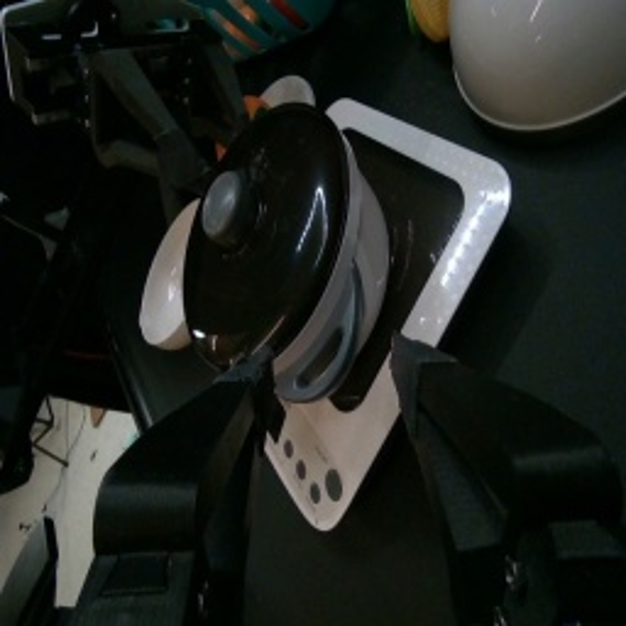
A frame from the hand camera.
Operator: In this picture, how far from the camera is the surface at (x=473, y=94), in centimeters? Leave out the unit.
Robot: 23.6
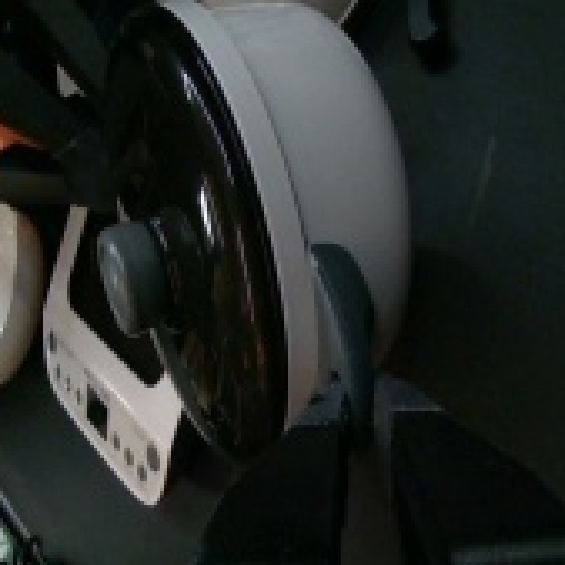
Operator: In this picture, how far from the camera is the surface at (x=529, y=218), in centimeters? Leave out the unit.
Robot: 21.8
